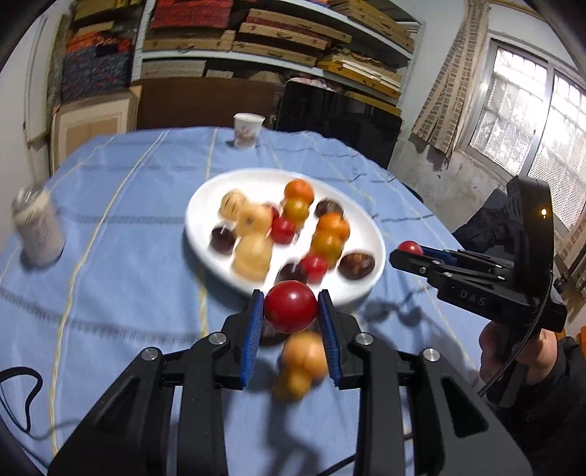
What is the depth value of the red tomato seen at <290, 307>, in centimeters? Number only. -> 11
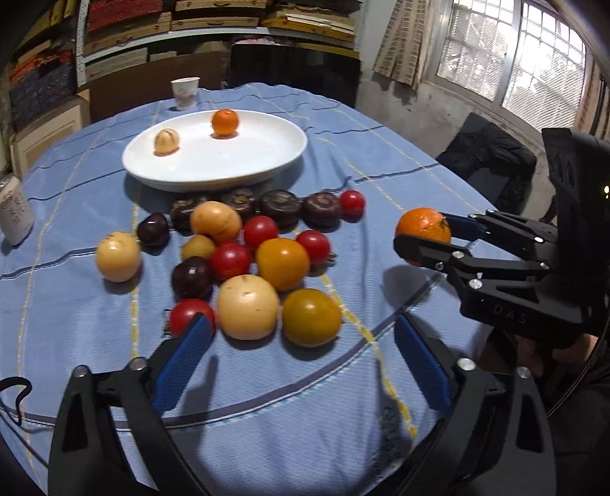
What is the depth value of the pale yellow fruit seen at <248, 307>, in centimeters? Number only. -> 13
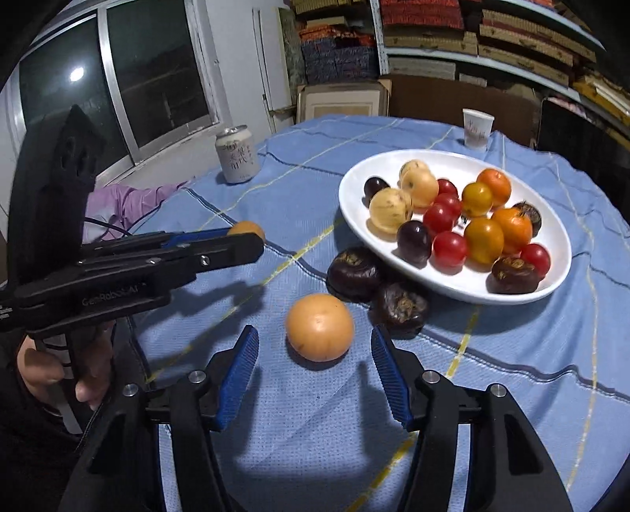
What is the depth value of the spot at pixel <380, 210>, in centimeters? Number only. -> 19
